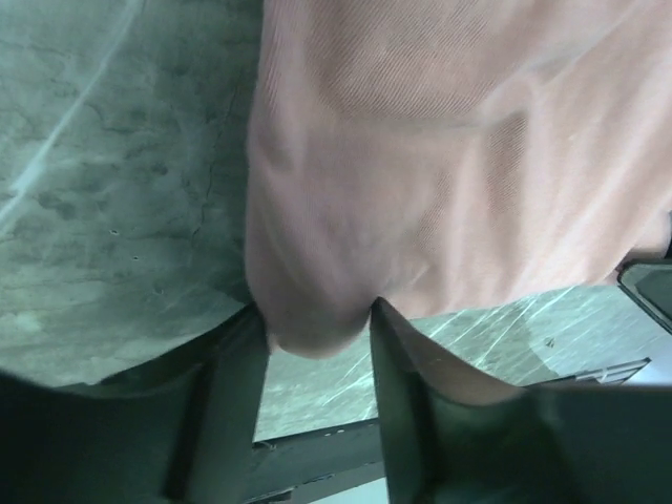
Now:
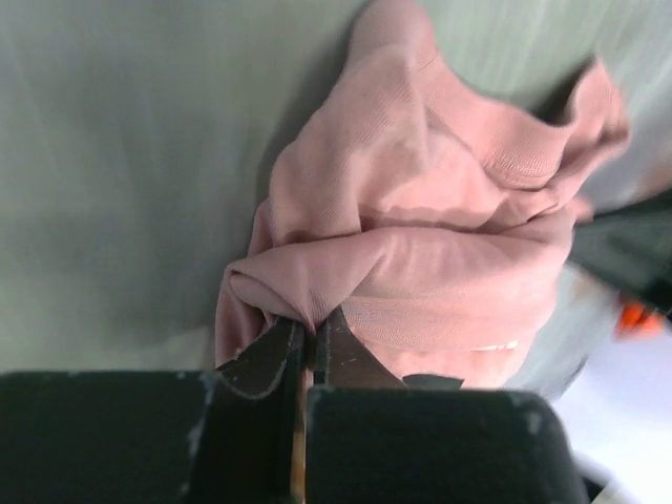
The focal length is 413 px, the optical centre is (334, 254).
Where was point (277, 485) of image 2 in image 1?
on the gripper
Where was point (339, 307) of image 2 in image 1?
moved
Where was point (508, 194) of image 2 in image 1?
out of view
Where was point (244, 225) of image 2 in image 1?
moved
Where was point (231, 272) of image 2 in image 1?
moved
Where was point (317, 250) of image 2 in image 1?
moved
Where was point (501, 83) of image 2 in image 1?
out of view
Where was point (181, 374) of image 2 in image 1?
on the gripper
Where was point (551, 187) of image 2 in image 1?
out of view
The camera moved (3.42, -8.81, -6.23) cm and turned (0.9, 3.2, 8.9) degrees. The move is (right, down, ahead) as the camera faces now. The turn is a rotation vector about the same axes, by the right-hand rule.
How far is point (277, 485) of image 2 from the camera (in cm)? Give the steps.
In image 1: it moves with the camera, so can't triangulate
Depth by eye ≈ 7.1 cm
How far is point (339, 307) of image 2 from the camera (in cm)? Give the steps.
In image 1: it moved, so can't triangulate
Depth by eye ≈ 13.0 cm
